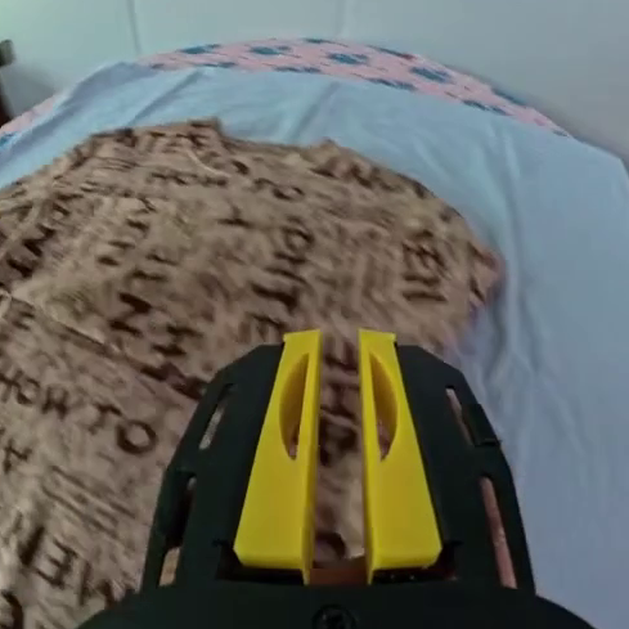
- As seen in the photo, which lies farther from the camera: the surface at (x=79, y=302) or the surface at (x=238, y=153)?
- the surface at (x=238, y=153)
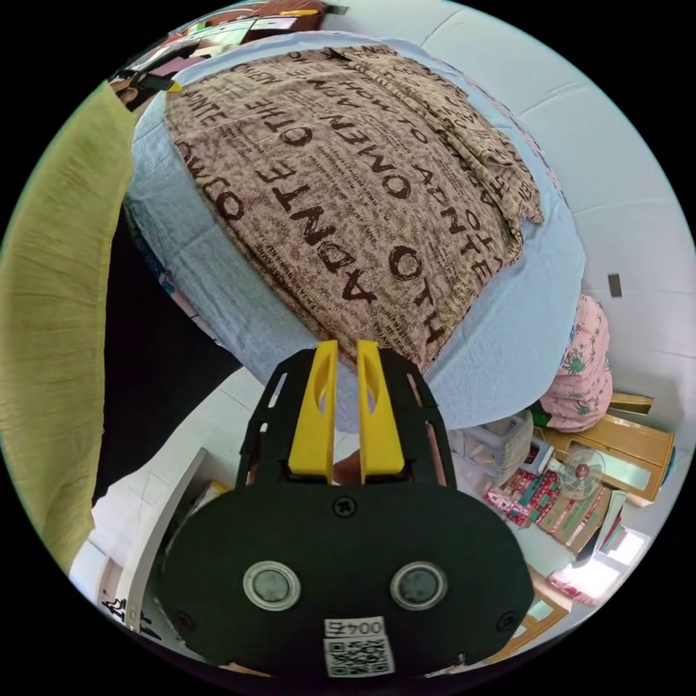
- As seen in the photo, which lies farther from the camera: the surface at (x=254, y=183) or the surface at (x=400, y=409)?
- the surface at (x=254, y=183)
